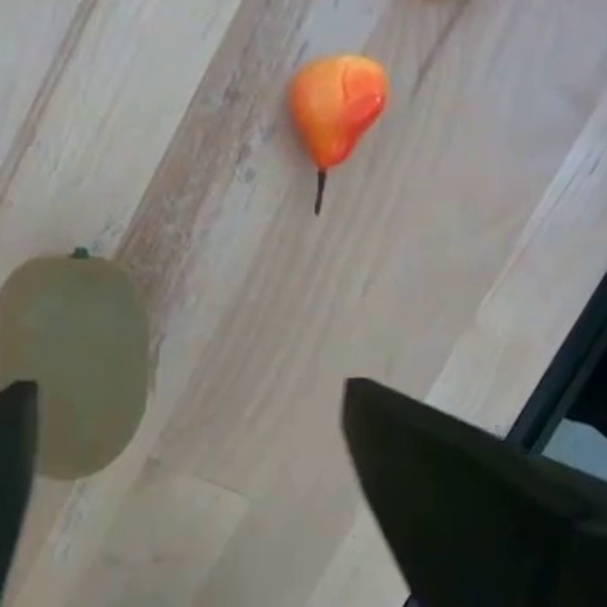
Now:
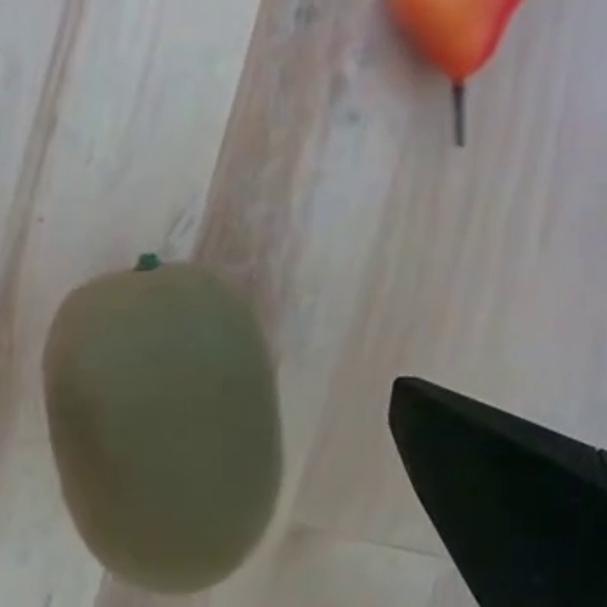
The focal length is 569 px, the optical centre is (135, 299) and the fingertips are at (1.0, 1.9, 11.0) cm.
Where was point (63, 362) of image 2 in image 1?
[8, 310]
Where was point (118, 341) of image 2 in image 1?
[46, 305]
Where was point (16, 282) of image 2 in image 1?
out of view
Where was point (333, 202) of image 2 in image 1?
[224, 233]
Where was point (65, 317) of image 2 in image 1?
[14, 282]
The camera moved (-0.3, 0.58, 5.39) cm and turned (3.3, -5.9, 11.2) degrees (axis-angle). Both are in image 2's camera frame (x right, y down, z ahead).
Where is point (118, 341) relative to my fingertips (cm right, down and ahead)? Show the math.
In image 1: (46, 305)
Lens distortion: small
With the camera's turn undone = (46, 305) rotated by (-3.3, 5.9, -11.2) degrees = (111, 349)
Disparity in y = 349 − 341 = 8 px, too small to triangulate
Estimated depth ≈ 10.7 cm
Right of the camera = (x − centre x) × depth / focal length = (118 − 135) × 10.7 / 569 = -0.3 cm
Down from the camera = (y − centre y) × depth / focal length = (341 − 299) × 10.7 / 569 = 0.8 cm
Offset = (right, down, depth) − fingertips = (-0.3, 0.8, 10.7) − (1.0, 1.9, 11.0) = (-1.3, -1.1, -0.3) cm
Between the fingers? maybe
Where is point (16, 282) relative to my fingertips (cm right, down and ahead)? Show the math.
In image 1: out of view, so can't triangulate
Estimated depth ≈ 14.4 cm
Right of the camera = (x − centre x) × depth / focal length = (16 − 135) × 14.4 / 569 = -3.0 cm
Down from the camera = (y − centre y) × depth / focal length = (282 − 299) × 14.4 / 569 = -0.4 cm
Offset = (right, down, depth) − fingertips = (-3.0, -0.4, 14.4) − (1.0, 1.9, 11.0) = (-4.0, -2.3, 3.4) cm
Between the fingers? no
